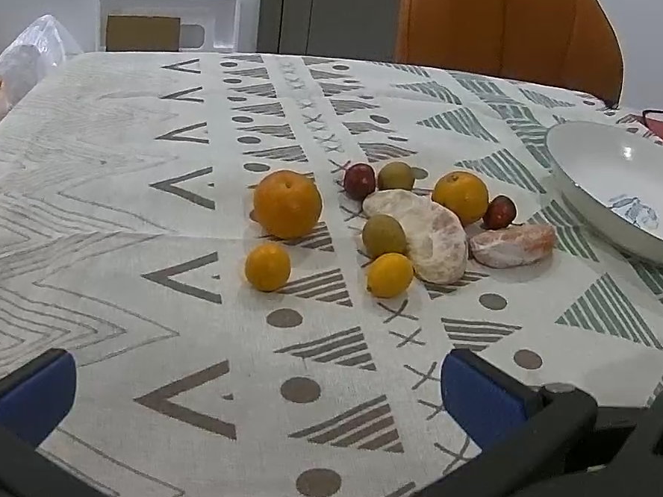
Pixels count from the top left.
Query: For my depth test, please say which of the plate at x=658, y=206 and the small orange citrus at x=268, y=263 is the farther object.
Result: The plate is farther.
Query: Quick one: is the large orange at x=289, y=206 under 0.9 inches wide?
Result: no
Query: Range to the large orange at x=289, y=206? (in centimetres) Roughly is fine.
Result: Looks like 33 centimetres.
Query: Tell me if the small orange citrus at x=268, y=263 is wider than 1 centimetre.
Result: yes
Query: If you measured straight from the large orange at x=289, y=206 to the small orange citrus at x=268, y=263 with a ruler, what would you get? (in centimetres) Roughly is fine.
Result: About 4 centimetres, straight-line.
